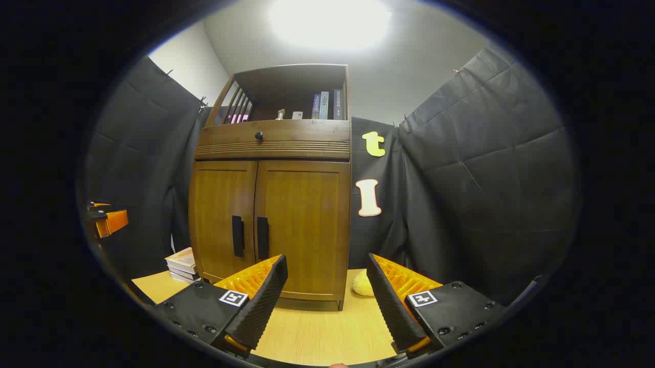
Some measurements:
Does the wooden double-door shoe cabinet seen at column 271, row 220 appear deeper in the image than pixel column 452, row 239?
nope
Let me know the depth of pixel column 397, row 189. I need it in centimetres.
128.8 cm or so.
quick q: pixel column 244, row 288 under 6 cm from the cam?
nope
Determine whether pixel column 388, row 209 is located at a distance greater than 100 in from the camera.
nope
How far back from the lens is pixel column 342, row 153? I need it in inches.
About 18.9 in from the camera.
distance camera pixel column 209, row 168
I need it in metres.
It's roughly 0.452 m from the lens.
